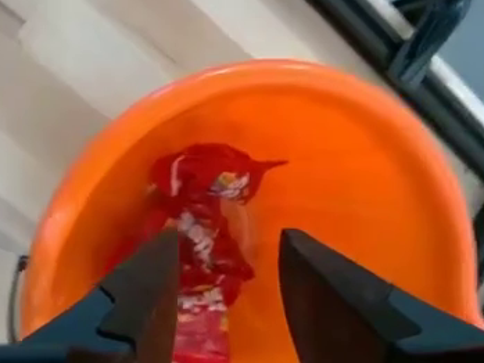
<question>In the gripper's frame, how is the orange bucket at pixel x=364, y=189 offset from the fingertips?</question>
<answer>6.4 centimeters to the right, then 2.0 centimeters down, then 9.2 centimeters forward</answer>
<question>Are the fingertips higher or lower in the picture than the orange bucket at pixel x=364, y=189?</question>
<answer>lower</answer>
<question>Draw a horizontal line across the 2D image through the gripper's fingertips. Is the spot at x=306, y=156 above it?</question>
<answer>yep</answer>
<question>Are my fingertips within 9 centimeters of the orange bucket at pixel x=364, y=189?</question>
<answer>nope</answer>
